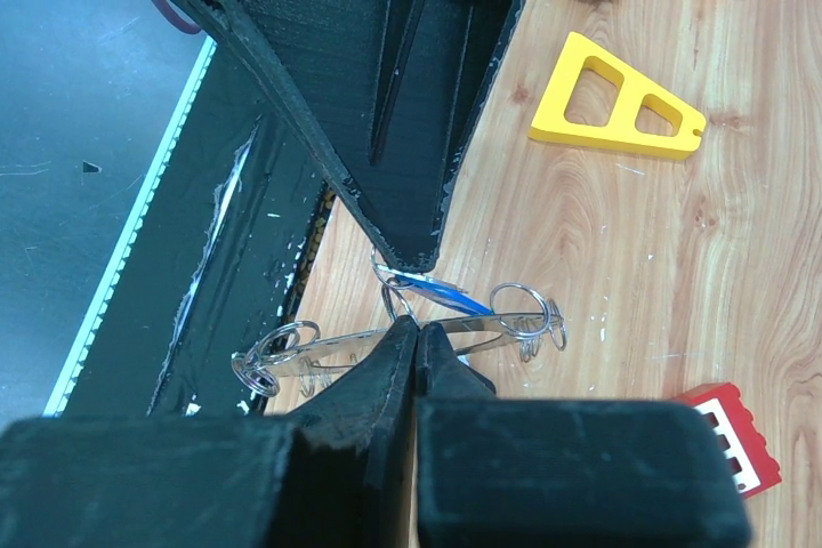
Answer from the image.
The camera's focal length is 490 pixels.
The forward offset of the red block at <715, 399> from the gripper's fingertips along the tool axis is 0.052 meters.
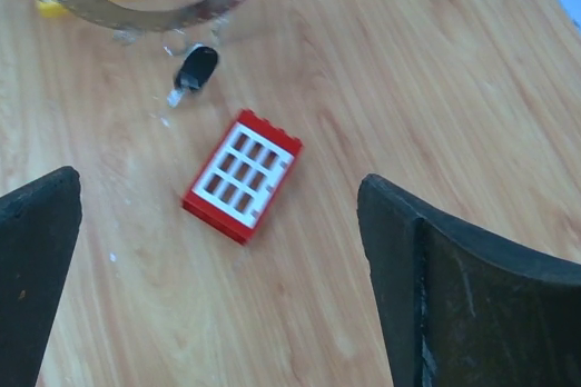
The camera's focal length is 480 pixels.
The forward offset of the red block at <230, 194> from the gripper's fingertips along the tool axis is 0.122 meters.
